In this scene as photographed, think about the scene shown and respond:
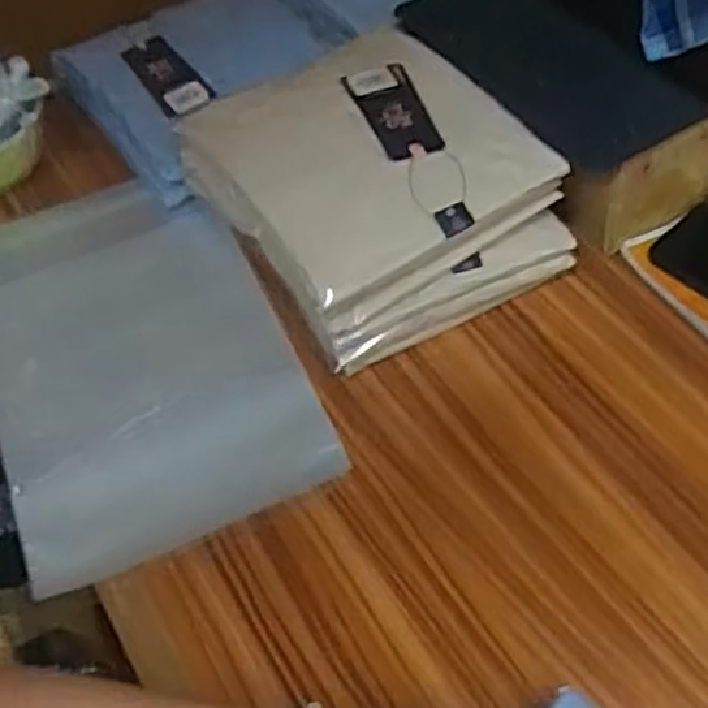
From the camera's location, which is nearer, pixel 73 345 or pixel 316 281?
pixel 316 281

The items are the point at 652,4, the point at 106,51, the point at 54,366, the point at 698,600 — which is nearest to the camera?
the point at 698,600

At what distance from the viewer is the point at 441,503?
64.1 centimetres

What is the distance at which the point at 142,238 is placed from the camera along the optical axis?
86.8 centimetres

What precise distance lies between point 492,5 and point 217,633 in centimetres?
57.3

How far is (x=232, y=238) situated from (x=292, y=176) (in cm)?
12.1

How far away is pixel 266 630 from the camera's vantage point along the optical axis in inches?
23.74

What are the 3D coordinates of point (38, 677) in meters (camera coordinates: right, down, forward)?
(-0.153, 0.158, 0.453)

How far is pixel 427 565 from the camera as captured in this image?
0.616 metres

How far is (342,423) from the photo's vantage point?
2.247 ft

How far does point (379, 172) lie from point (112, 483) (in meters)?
0.301

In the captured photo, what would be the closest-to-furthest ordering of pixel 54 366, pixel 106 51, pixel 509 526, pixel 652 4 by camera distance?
pixel 509 526, pixel 652 4, pixel 54 366, pixel 106 51

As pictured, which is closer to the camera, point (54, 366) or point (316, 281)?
point (316, 281)

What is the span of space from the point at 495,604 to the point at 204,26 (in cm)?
71.8

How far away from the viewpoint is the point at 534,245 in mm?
717

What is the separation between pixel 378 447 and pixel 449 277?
0.458 feet

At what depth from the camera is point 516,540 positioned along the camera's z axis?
0.614 metres

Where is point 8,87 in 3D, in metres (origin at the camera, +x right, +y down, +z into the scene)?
(-0.301, -0.232, 0.851)

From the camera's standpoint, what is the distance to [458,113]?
0.721m

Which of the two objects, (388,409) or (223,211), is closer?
(388,409)

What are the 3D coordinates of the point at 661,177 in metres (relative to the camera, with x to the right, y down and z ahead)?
(0.250, -0.143, 0.728)

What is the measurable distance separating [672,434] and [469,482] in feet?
0.497

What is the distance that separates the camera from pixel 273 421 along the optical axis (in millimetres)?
688
